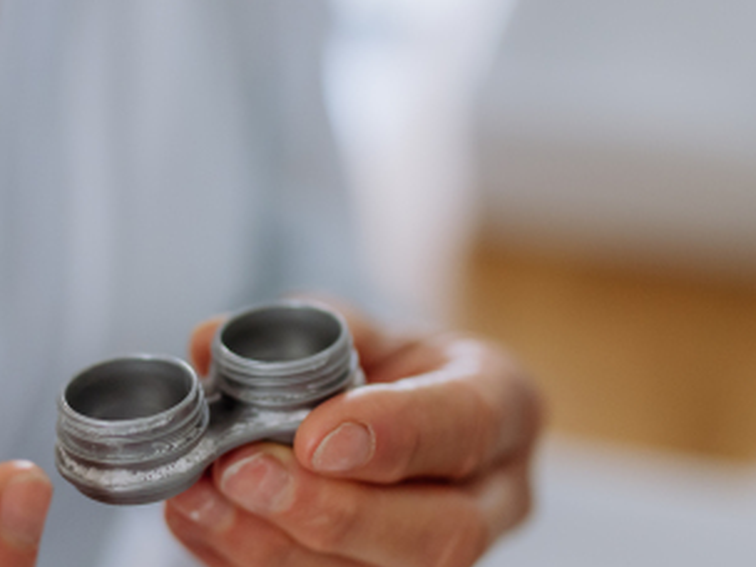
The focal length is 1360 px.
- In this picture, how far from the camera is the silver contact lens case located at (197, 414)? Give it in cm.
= 23
